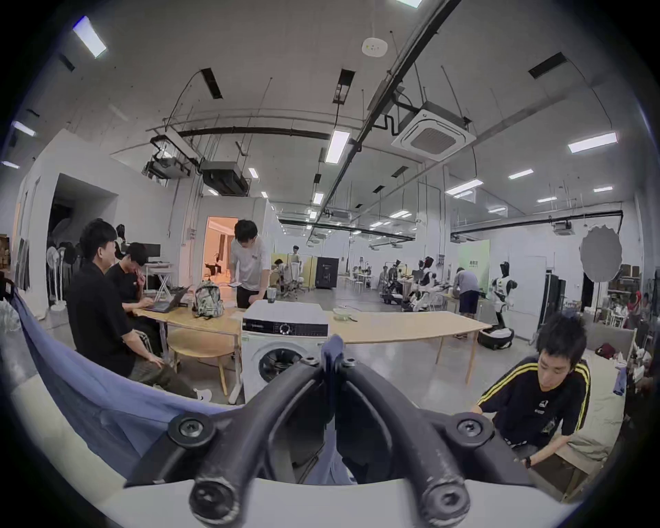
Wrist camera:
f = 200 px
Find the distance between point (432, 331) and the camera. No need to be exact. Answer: ~1.51 m
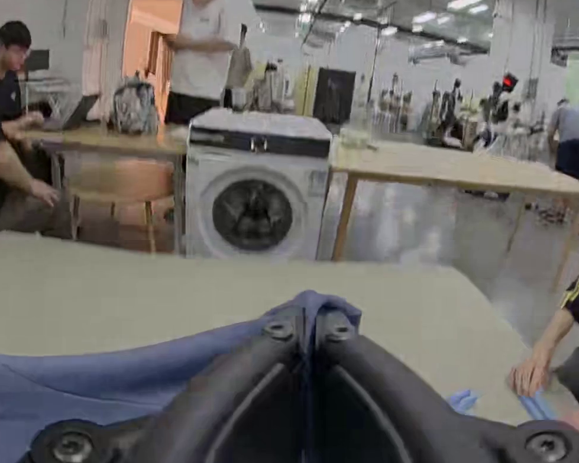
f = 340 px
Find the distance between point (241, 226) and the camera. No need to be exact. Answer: ~1.51 m
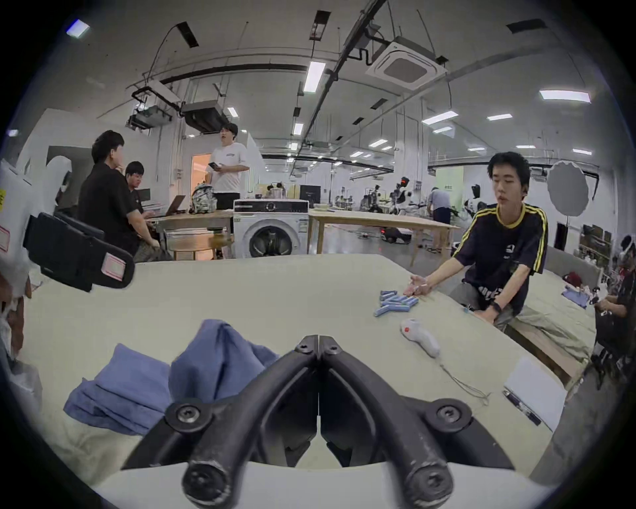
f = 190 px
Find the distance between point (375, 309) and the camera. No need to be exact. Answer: ~0.55 m
